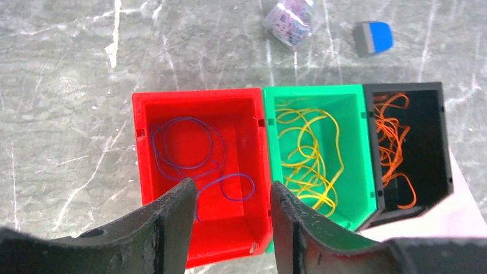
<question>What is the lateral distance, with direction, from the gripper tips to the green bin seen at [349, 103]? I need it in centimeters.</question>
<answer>The arm's lateral step to align the jaws with the green bin seen at [349, 103] is 12.5 centimeters right.</answer>
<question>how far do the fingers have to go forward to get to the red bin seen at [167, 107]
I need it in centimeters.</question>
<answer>Depth-wise, along the approach, the red bin seen at [167, 107] lies in front of the fingers by 11.3 centimeters.</answer>
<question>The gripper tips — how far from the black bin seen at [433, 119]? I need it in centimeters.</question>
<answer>From the end effector fingertips to the black bin seen at [433, 119] it is 31.7 centimeters.</answer>
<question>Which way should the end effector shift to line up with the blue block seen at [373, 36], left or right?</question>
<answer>Measured against the claw, the blue block seen at [373, 36] lies right.</answer>
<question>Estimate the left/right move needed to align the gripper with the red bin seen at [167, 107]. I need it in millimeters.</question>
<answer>The lateral shift required before the jaws line up with the red bin seen at [167, 107] is 68 millimeters left.</answer>
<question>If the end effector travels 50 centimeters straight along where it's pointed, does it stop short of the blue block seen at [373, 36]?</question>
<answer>No.</answer>
